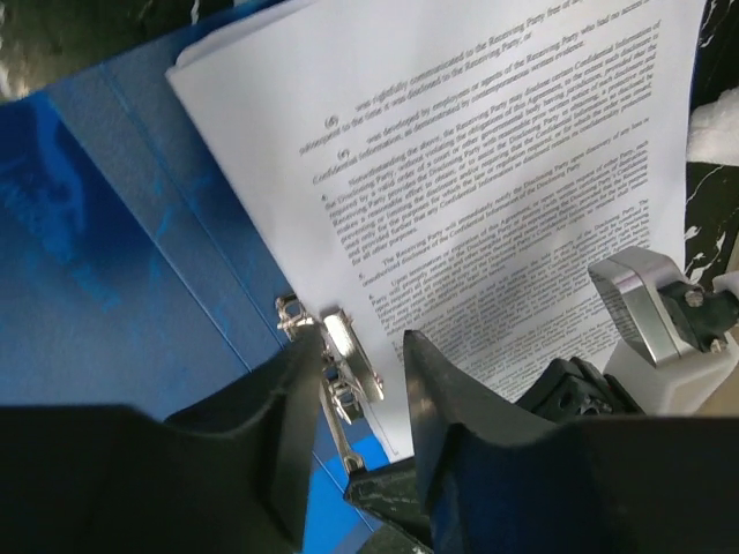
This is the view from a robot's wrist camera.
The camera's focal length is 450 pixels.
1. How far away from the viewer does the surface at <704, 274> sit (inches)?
Roughly 13.2in.
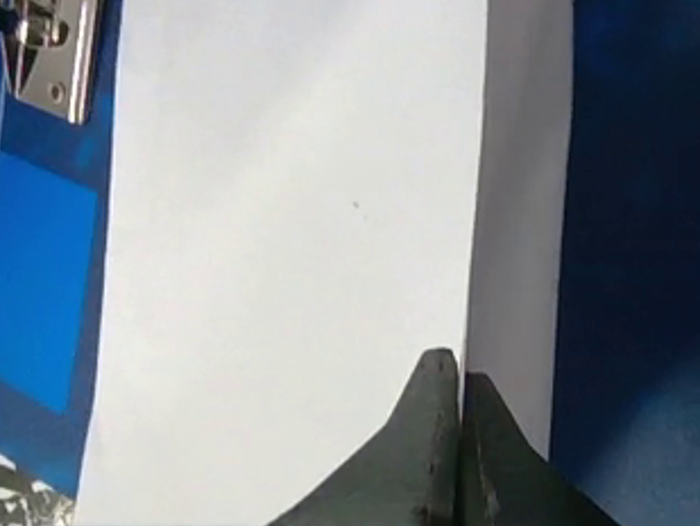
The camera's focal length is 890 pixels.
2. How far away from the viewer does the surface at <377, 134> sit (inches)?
Roughly 8.3in.
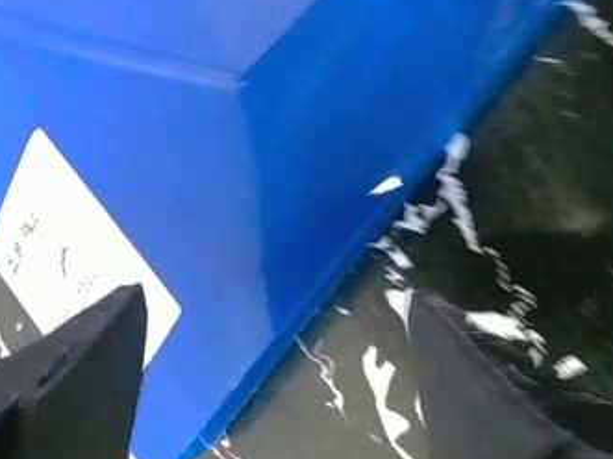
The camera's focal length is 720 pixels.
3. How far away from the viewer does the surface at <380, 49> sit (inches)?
Roughly 6.1in.
